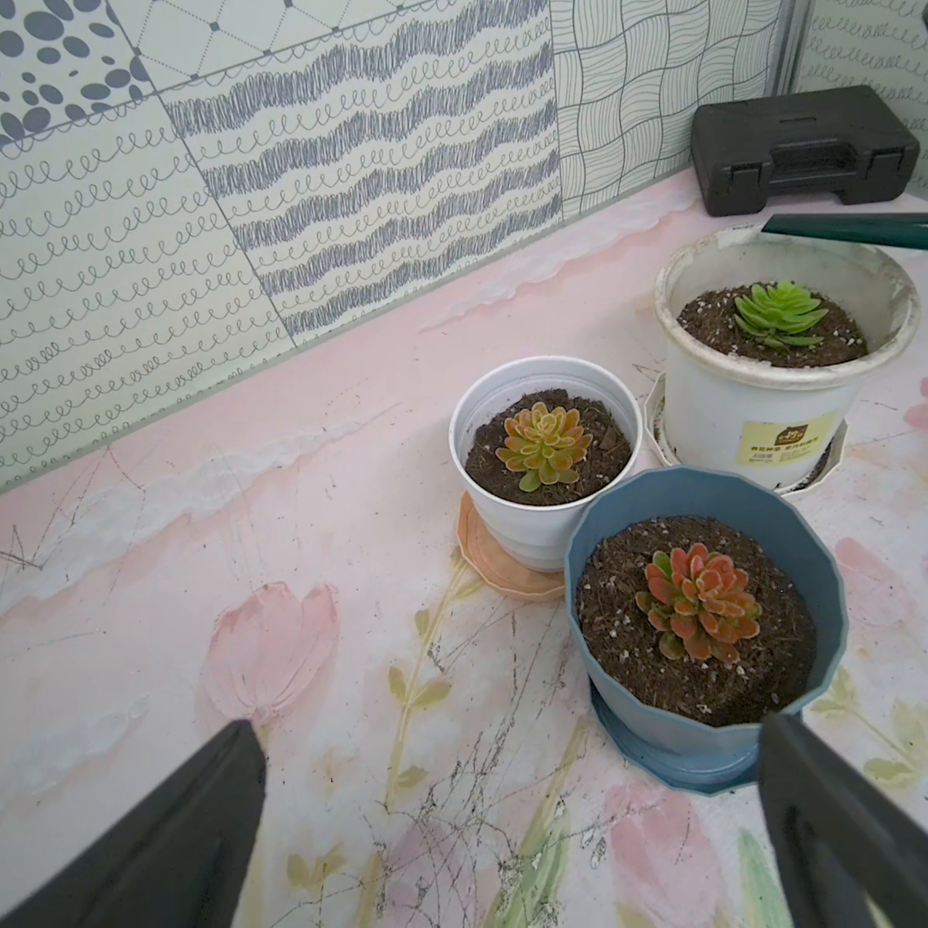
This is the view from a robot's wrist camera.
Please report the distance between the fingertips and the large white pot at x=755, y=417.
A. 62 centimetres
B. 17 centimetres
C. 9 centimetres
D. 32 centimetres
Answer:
D
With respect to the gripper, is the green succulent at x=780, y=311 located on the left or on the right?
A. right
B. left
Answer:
A
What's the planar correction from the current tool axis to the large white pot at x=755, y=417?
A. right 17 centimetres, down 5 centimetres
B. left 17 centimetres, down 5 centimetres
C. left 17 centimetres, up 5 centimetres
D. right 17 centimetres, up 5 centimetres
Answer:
A
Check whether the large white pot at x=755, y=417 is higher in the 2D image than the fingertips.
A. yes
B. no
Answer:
A
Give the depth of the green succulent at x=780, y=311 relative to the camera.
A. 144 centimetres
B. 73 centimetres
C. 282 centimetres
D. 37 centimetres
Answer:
D
